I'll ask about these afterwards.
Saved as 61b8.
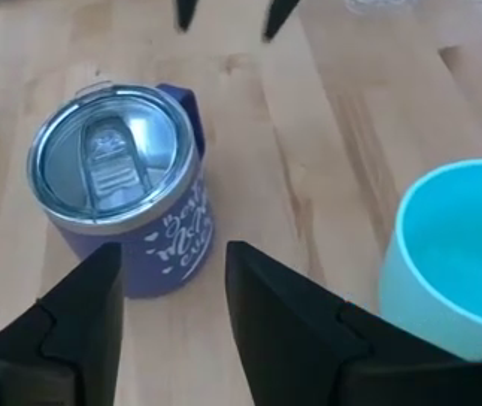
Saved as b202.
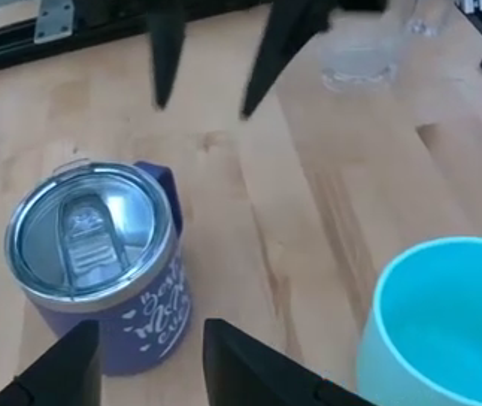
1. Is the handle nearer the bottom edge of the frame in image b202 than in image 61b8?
yes
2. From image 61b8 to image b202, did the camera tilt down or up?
up
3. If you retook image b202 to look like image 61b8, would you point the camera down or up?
down
